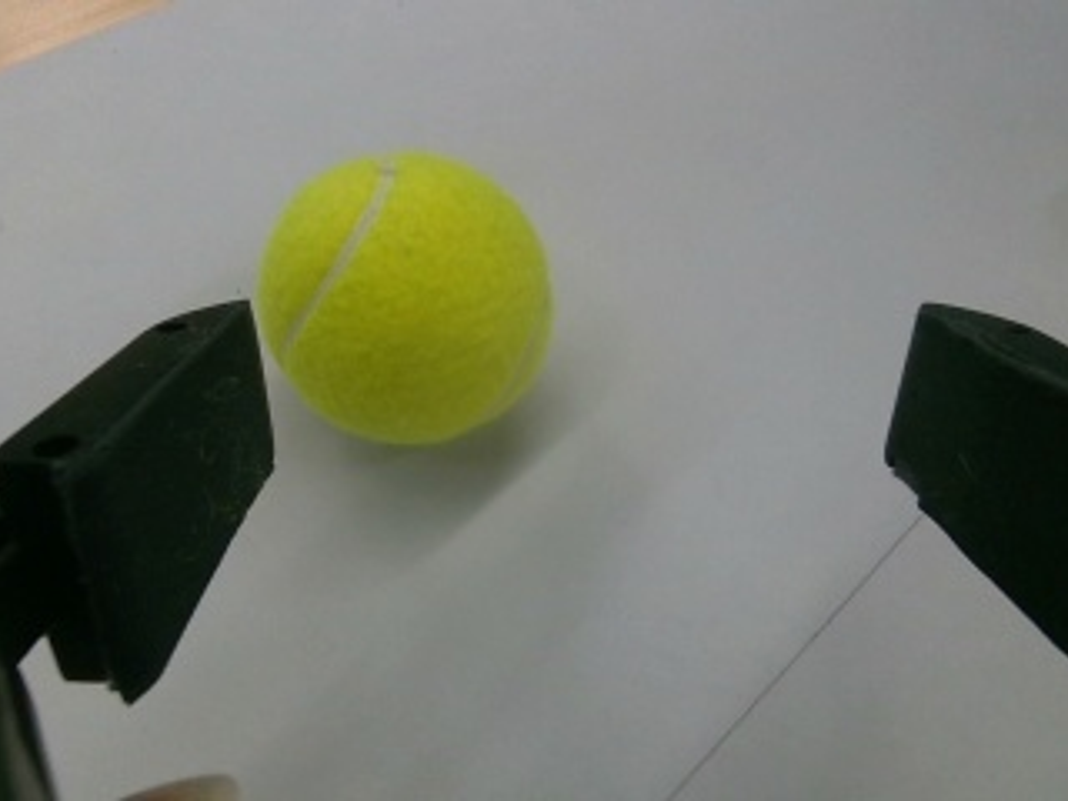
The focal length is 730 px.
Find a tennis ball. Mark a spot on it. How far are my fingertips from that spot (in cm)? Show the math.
Where the fingertips would meet: pixel (565, 369), depth ~ 10.8 cm
Tennis ball: pixel (402, 275), depth ~ 13.9 cm
Forward = object depth - fingertip depth = 13.9 - 10.8 = 3.1 cm
Right of the fingertips ~ -3.0 cm
Down from the fingertips ~ -1.9 cm
Total distance = sqrt(forward**2 + right**2 + down**2) = sqrt(3.1**2 + (-3.0)**2 + (-1.9)**2) = 4.7 cm
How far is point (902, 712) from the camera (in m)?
0.164
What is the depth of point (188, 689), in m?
0.157
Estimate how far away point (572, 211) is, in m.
0.229
